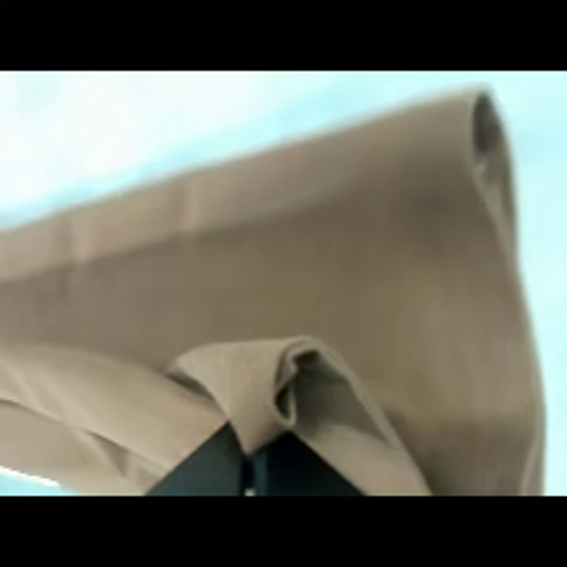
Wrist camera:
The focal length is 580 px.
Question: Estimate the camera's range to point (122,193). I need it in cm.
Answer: Roughly 28.8 cm.

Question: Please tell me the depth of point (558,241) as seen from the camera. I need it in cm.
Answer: Roughly 17.6 cm.

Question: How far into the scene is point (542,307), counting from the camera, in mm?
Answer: Roughly 184 mm.

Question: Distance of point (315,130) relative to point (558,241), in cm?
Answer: Roughly 9.2 cm.

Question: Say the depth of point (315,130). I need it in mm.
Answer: Roughly 215 mm.

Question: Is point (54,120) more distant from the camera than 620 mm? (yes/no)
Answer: No.

